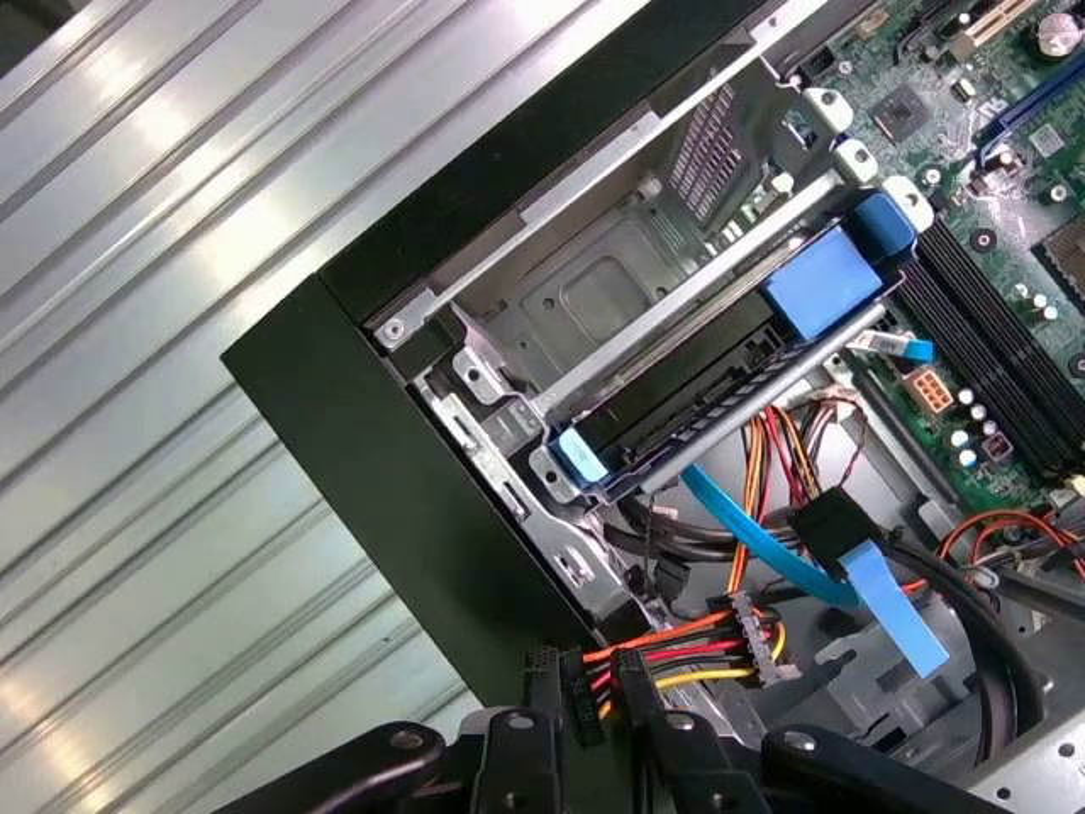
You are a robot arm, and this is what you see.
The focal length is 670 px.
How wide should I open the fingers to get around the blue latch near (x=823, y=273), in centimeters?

2.7 centimeters

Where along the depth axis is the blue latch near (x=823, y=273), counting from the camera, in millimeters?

184 millimeters

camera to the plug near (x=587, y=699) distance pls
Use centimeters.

16.7 centimeters

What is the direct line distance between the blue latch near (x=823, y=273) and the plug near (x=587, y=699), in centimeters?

13.0 centimeters

